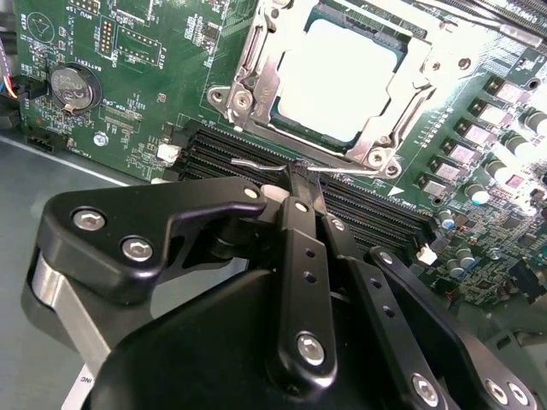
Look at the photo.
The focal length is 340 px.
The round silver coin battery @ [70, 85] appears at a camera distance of 16 cm.
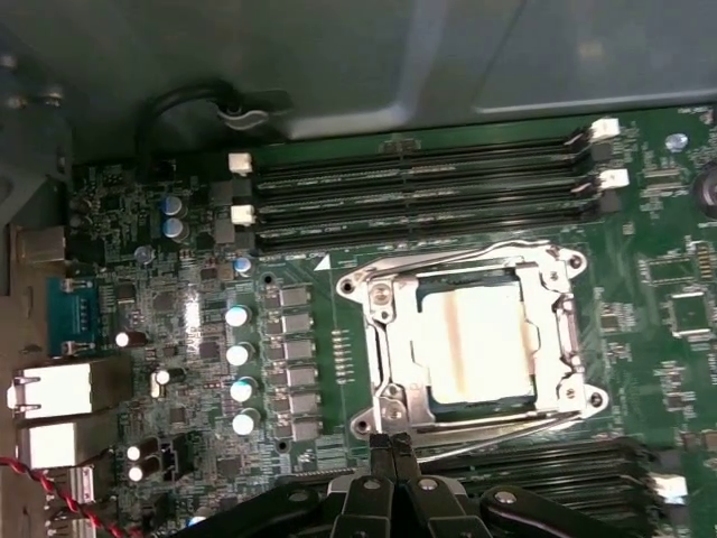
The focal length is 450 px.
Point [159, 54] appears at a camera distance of 13 cm.
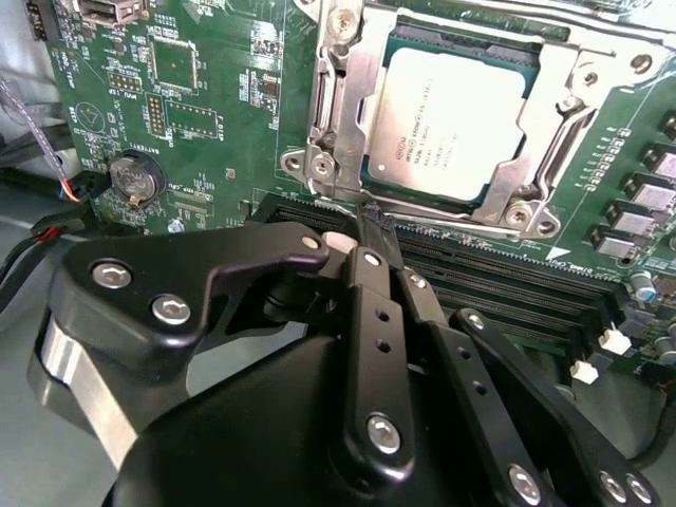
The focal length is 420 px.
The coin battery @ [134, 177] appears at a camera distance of 17 cm.
